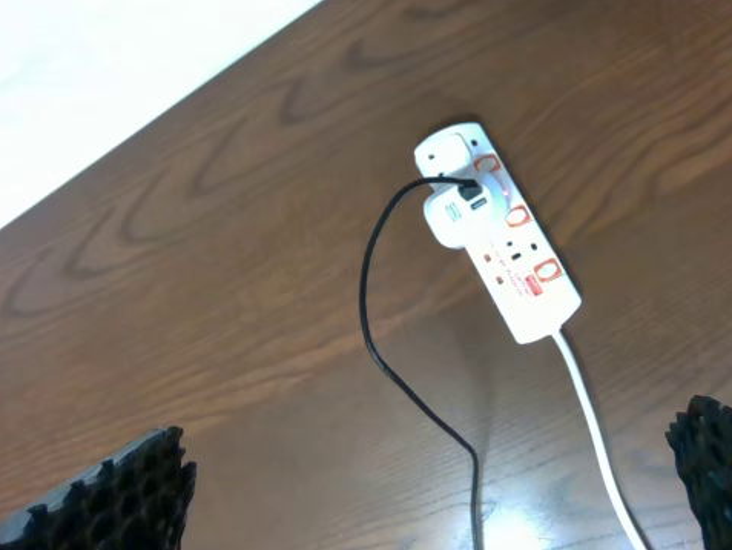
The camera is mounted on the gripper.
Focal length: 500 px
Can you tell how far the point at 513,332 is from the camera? 16.5 inches, roughly.
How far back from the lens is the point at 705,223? 15.3 inches, roughly.
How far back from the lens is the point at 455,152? 17.3 inches, roughly.
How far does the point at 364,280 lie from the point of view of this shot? That's 19.6 inches.
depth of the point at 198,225 Roughly 22.6 inches from the viewpoint.
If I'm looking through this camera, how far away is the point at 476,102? Maybe 18.4 inches.
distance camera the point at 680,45 15.9 inches.
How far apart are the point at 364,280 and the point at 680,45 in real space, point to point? Best guess: 13.9 inches.
